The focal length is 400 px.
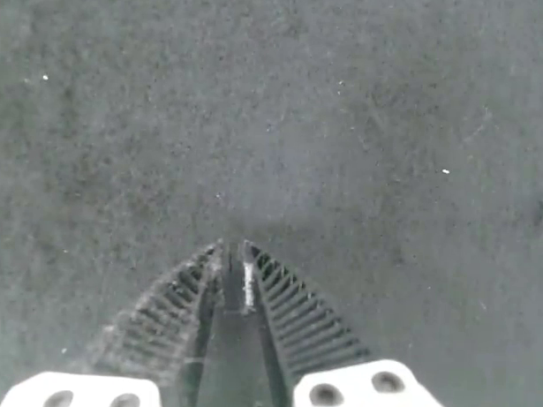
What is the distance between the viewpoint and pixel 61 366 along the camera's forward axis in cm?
12.2

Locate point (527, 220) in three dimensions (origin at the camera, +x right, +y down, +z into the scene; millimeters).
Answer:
(101, 7, 161)

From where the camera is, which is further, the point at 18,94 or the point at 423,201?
the point at 423,201

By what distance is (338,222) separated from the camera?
14.3 cm

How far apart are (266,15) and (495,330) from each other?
0.476ft

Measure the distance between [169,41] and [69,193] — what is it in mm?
57

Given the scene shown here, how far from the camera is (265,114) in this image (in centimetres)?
13.7

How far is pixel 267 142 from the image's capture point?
0.137 meters

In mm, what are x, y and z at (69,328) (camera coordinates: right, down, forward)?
(-62, 38, 123)

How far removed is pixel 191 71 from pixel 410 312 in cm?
11.5

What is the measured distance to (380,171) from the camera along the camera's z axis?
0.147 meters

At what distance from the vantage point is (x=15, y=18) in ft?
0.389

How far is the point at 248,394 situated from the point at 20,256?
3.30 inches

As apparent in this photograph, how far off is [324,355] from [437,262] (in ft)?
0.273

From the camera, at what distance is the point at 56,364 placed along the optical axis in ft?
0.402

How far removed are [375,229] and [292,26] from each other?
77 millimetres

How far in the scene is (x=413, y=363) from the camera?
0.491ft

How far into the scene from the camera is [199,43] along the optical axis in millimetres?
131

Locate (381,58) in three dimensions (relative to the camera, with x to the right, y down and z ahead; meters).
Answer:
(0.040, -0.053, 0.147)

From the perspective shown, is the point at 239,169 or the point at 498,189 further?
the point at 498,189

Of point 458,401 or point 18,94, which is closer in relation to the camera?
point 18,94
